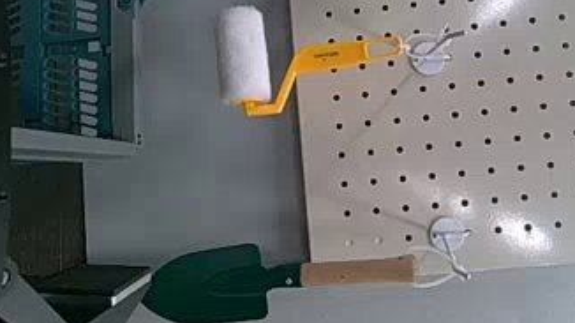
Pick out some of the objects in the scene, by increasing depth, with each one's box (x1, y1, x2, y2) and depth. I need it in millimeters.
- yellow paint roller: [217, 7, 404, 116]; 306 mm
- white hook: [406, 26, 464, 76]; 361 mm
- white hook: [413, 217, 473, 288]; 369 mm

